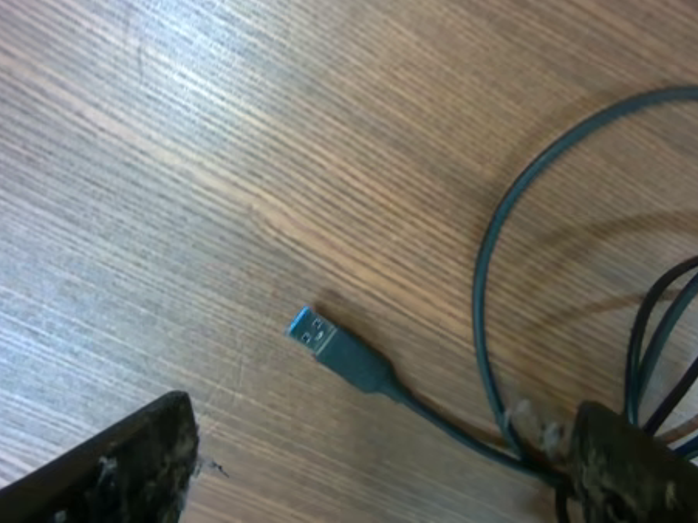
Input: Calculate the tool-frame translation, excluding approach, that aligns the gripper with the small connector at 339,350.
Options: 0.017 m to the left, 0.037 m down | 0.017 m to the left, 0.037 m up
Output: 0.017 m to the left, 0.037 m down
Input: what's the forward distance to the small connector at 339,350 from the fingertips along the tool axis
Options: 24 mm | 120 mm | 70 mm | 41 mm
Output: 70 mm
